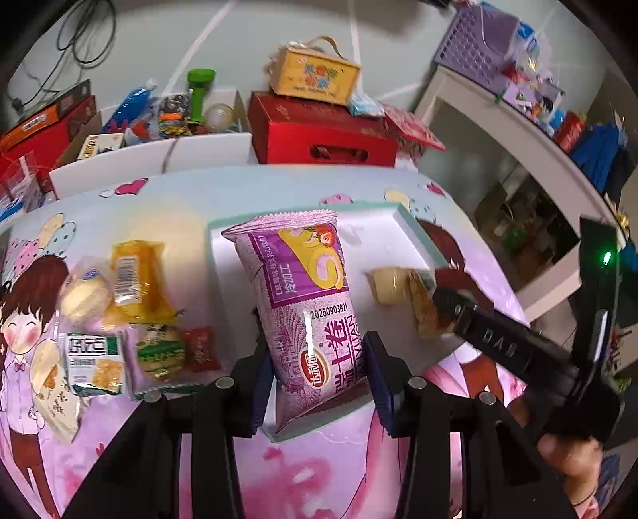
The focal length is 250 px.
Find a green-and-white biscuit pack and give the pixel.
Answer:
(96, 363)

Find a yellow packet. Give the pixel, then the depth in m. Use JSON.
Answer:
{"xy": [136, 282], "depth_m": 0.166}

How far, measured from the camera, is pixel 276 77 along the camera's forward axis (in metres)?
0.451

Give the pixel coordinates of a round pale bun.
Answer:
(86, 298)

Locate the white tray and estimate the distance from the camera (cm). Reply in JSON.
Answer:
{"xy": [403, 224], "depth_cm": 36.8}

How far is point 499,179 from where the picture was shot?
123.4 centimetres

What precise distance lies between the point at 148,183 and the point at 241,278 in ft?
0.750

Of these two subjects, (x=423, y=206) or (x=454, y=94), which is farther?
(x=454, y=94)

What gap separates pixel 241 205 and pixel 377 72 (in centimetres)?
65.3

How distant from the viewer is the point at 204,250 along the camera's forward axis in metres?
0.257

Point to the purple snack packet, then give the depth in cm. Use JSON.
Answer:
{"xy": [309, 315], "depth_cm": 9.9}

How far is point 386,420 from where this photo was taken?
0.069 m

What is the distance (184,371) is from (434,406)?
194mm

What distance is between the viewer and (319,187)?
14.91 inches

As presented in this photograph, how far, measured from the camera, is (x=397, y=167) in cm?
60.4

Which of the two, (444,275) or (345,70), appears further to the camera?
(345,70)

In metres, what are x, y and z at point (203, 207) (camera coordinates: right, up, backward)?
(-0.151, 0.088, -0.291)

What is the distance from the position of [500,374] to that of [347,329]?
0.326 meters

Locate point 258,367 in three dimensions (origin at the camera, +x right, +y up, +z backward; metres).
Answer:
(-0.022, -0.035, -0.087)

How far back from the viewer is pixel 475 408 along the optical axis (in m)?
0.061

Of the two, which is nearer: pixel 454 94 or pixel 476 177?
pixel 454 94

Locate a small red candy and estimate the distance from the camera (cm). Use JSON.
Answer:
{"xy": [201, 347], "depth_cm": 18.8}

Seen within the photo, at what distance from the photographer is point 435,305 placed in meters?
0.177
